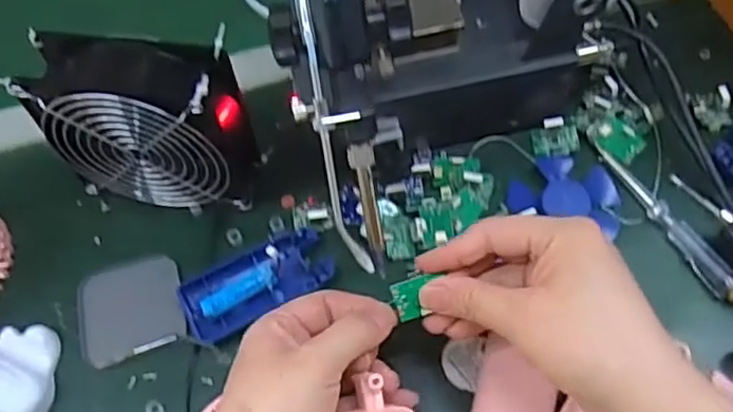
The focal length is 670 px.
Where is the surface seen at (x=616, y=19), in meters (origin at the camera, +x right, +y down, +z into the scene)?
(0.179, -0.134, 0.478)

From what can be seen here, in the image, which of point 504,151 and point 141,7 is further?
point 141,7

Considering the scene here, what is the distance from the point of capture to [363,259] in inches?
12.71

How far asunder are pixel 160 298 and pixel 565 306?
257mm

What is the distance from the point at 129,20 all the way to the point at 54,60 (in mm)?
366

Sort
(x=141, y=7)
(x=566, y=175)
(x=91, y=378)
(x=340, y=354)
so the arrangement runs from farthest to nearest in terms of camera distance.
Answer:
(x=141, y=7) → (x=566, y=175) → (x=91, y=378) → (x=340, y=354)

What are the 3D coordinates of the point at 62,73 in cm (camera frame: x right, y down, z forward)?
(-18.1, -7.9, 39.8)

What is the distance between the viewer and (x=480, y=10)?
436mm

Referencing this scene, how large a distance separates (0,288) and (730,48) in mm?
542

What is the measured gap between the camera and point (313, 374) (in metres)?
0.308

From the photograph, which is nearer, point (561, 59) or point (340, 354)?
point (340, 354)

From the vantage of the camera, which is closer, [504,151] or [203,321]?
[203,321]

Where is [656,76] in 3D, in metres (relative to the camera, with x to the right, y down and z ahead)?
(0.202, -0.090, 0.464)

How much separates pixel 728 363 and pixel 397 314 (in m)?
0.209

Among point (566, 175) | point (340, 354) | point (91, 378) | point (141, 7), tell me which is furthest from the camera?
point (141, 7)

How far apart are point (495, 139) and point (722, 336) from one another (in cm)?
18.8

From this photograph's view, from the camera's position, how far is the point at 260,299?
42.2cm

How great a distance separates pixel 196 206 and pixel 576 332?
27.1cm

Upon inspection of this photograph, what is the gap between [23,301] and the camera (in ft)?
1.425

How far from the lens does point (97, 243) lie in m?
0.454

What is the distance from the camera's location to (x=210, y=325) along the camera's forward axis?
411 mm

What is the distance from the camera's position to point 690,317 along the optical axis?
1.343 ft

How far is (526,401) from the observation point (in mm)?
380
